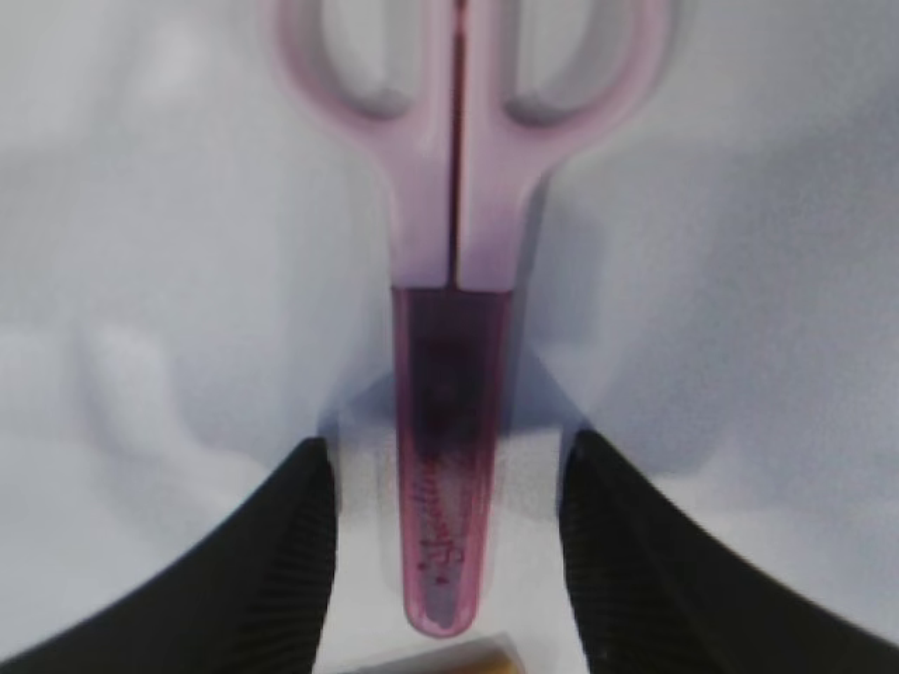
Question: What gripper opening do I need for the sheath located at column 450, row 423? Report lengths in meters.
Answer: Close to 0.016 meters.

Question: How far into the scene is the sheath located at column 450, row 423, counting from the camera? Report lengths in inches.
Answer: The depth is 4.4 inches.

